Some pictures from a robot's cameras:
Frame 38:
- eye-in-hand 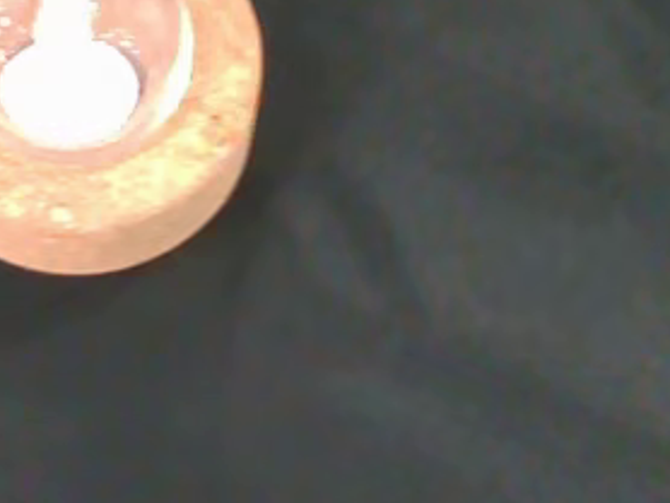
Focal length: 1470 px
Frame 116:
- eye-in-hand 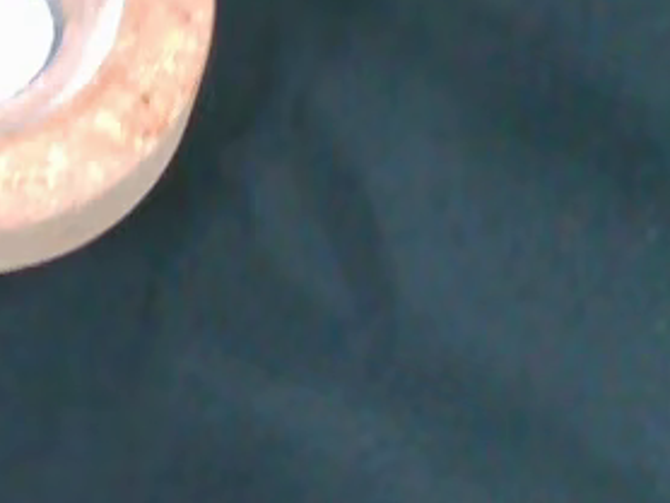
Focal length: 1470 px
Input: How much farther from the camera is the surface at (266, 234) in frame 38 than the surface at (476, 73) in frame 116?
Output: 49mm
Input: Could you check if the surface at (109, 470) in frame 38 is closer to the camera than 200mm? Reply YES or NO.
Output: NO
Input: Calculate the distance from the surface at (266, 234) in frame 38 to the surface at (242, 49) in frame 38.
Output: about 43mm
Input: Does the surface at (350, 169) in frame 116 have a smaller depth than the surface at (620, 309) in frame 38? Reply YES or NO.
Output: YES
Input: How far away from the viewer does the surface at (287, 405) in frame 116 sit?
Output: about 248mm
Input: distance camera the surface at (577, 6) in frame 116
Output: about 279mm
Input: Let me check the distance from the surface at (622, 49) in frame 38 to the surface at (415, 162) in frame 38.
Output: about 58mm
